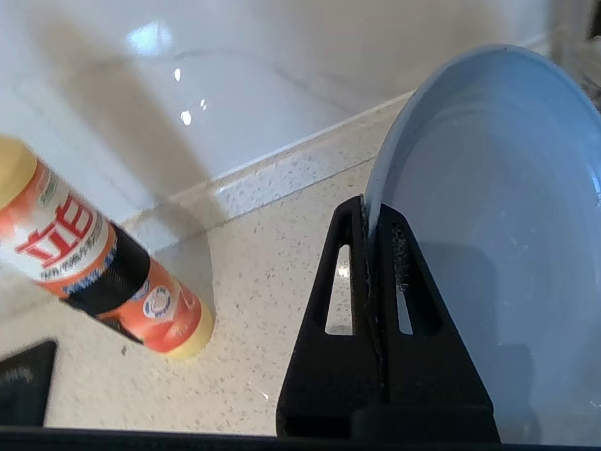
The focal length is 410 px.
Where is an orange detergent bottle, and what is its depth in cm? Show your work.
Location: (68, 251)
Endpoints: (32, 280), (81, 196)
Size in pixels = √((81 − 32)² + (280 − 196)²) = 97 px
Actual size ≈ 5.5 cm
Distance from the camera = focal length × actual size ÷ size in pixels = 410 × 5.5 ÷ 97 = 23.2 cm
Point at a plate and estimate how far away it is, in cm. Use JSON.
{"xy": [519, 237], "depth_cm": 19.1}
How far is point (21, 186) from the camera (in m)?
0.20
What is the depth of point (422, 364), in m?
0.08
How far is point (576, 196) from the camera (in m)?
0.20
